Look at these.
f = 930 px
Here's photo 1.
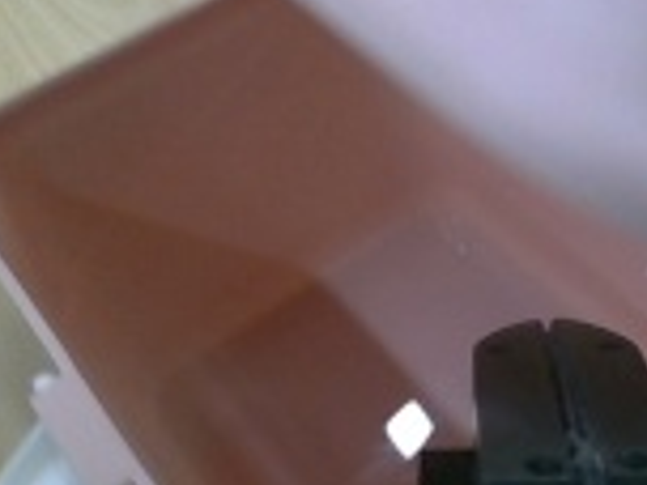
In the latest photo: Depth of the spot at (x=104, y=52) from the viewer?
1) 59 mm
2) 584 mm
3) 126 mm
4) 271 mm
4

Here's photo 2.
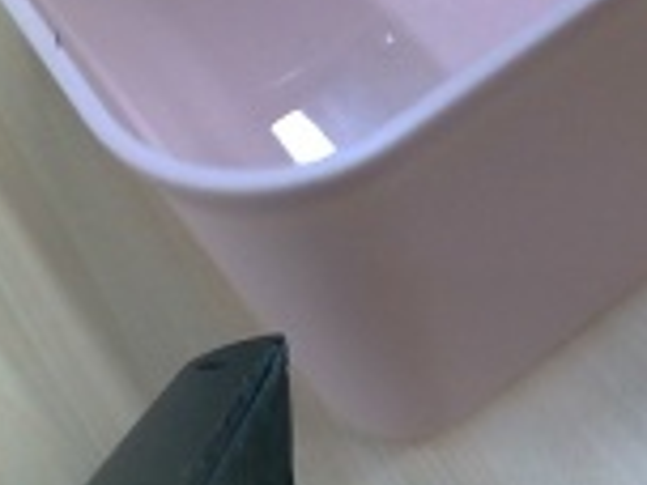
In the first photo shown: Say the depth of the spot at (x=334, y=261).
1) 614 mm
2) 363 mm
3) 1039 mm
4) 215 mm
2

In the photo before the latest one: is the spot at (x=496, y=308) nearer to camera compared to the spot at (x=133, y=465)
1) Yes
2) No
2

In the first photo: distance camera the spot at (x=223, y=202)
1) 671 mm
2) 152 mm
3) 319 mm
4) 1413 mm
3

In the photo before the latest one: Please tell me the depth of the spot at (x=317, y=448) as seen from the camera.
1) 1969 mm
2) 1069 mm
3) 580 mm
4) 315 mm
4

